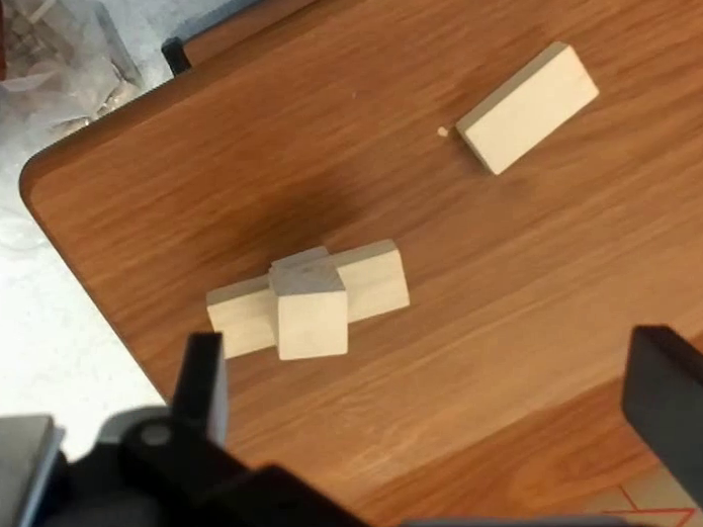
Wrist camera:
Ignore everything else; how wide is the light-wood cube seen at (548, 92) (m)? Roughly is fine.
0.03 m
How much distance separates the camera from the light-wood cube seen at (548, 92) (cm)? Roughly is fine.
33 cm
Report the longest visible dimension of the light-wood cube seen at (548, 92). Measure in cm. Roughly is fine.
6 cm
